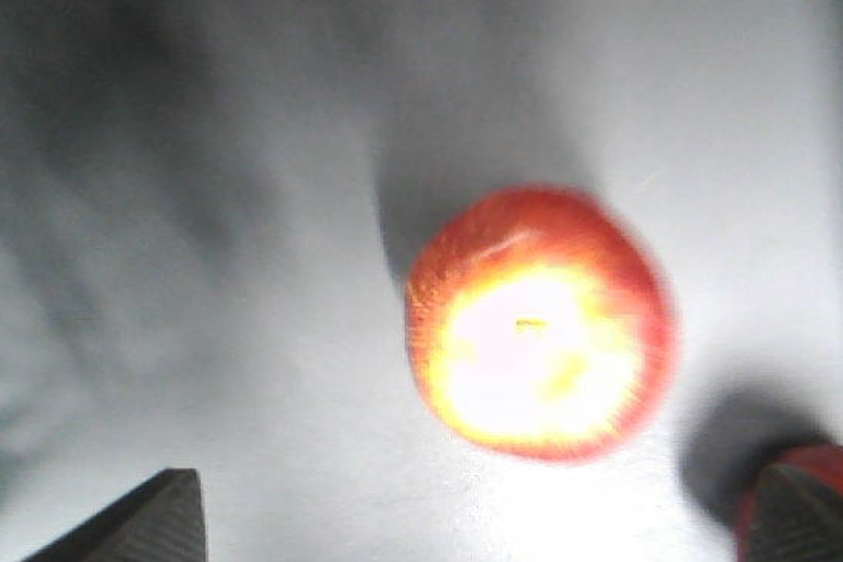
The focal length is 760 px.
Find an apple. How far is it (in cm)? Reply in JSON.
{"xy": [538, 326], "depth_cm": 17.6}
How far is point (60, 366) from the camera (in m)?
0.258
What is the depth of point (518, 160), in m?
0.244
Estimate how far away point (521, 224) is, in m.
0.181
